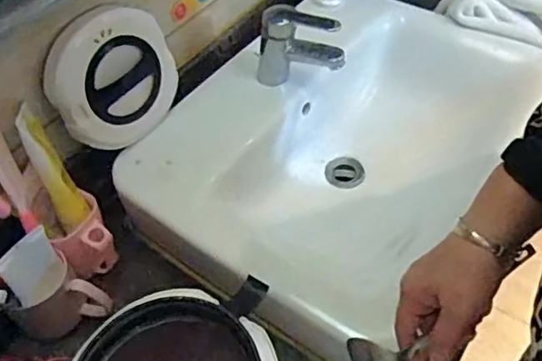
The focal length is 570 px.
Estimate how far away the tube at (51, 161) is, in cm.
67.0
